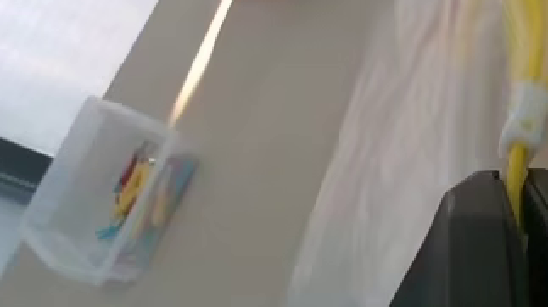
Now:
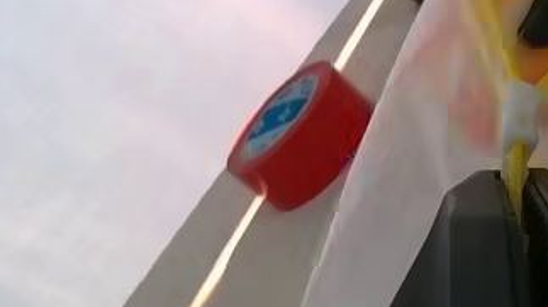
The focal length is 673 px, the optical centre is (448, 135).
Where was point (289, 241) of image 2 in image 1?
[277, 26]
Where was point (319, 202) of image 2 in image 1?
out of view
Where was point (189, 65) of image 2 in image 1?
out of view
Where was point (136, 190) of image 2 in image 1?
out of view
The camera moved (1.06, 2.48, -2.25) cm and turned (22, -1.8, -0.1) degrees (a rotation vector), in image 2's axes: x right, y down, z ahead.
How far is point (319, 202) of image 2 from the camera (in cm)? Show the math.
Match in image 1: out of view, so can't triangulate
Depth by eye ~ 45.8 cm
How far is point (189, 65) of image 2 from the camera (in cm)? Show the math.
Match in image 1: out of view, so can't triangulate
Depth by eye ~ 82.3 cm
